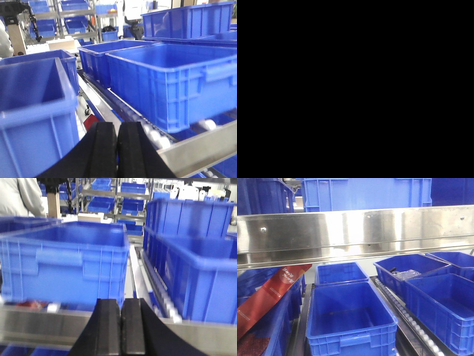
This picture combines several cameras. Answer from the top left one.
[request] What's the length of the vector from the blue bin near [174, 83] to the surface at [78, 87]?
[reply] 47.7 cm
[request] Let me know the depth of the blue bin near [174, 83].
[reply] 41.7 cm
[request] Seen from the camera, which is farther off, the surface at [174, 11] or the surface at [137, 64]?
[reply] the surface at [174, 11]
[request] Estimate depth: the roller track near [155, 135].
[reply] 46.6 cm
[request] Checking: how far is the surface at [105, 156] from my camera right now?
[reply] 8.3 cm
[request] how far behind the surface at [233, 78], depth-wise, is the surface at [78, 87]?
[reply] 33.1 cm
